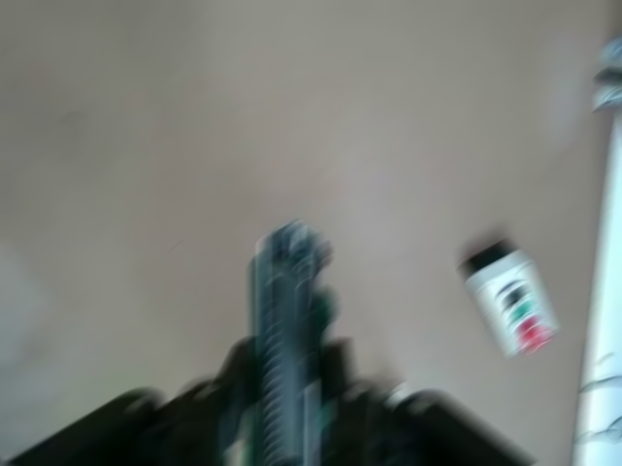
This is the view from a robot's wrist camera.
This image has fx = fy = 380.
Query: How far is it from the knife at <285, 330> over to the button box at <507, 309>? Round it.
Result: 52 centimeters
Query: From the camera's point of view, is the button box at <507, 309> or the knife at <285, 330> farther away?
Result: the button box
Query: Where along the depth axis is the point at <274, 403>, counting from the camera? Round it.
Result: 14 centimeters
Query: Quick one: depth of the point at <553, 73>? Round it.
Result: 47 centimeters
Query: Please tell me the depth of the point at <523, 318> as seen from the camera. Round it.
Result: 57 centimeters
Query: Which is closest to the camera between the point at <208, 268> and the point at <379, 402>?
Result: the point at <379, 402>
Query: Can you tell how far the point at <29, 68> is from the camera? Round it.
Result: 42 centimeters
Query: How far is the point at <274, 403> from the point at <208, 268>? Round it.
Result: 44 centimeters
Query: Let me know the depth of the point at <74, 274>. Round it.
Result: 55 centimeters
